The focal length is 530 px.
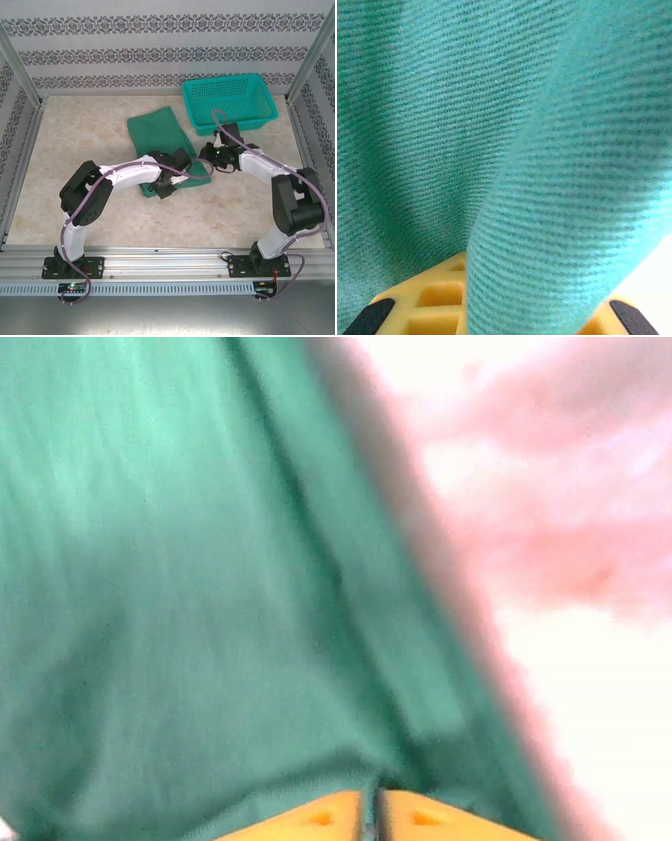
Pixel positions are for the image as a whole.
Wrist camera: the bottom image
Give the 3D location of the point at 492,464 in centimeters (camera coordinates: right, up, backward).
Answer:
(4.5, 3.6, -15.2)

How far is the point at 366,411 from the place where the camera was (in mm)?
177

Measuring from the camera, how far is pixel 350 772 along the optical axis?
171mm

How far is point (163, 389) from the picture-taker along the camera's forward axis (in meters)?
0.21

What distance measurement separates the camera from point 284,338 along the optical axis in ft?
0.62

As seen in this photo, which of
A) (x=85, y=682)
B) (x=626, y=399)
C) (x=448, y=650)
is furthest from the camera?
(x=85, y=682)

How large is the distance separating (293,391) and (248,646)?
0.09m

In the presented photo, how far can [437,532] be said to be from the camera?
0.16 meters

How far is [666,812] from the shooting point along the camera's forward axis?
0.408ft

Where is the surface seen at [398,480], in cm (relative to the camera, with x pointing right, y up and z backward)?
(2.0, 3.4, -17.0)

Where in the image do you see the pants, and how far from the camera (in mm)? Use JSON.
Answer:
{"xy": [142, 625], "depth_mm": 221}

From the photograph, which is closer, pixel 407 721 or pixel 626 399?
pixel 626 399

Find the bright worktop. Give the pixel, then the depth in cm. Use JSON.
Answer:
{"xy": [668, 759], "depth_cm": 12.4}

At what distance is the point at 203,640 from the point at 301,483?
70 millimetres

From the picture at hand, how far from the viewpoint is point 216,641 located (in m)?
0.20

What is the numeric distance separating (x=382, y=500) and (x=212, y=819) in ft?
0.45

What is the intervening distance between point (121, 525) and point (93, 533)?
0.057 feet

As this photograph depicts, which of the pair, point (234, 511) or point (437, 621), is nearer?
point (437, 621)

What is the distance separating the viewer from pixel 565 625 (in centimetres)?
13.9
